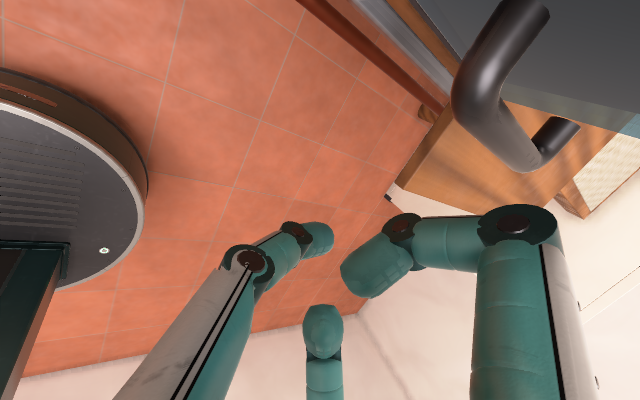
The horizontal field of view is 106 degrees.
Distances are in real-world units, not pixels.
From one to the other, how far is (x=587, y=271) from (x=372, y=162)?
89.9 centimetres

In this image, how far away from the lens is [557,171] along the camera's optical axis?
372 millimetres

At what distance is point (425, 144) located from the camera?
0.20 m

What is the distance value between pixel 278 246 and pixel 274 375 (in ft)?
6.17

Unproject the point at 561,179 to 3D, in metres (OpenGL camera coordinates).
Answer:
(0.404, 0.034, -0.405)

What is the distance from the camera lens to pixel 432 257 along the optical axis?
0.272 ft

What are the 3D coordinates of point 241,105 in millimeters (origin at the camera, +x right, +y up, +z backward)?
(-271, 326, -834)

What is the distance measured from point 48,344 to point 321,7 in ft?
5.43

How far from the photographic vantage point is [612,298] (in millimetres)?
766

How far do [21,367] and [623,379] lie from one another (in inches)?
87.15

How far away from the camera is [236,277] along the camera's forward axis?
0.07 meters

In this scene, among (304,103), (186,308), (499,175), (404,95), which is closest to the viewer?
(186,308)

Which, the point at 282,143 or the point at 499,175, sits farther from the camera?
the point at 282,143

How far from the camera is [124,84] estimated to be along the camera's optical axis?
26.30 inches

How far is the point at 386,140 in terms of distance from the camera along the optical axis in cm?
124.3

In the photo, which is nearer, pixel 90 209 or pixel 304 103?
pixel 90 209

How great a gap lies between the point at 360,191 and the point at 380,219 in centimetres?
36.6

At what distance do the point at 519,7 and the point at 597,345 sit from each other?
6.470ft

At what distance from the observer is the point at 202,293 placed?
6.8cm

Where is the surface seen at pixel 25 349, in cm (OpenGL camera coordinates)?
(-54.8, -27.8, -44.9)

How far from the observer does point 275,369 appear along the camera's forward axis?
5.292ft

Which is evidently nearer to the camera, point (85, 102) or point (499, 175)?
point (499, 175)

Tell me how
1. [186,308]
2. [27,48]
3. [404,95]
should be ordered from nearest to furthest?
[186,308] < [27,48] < [404,95]
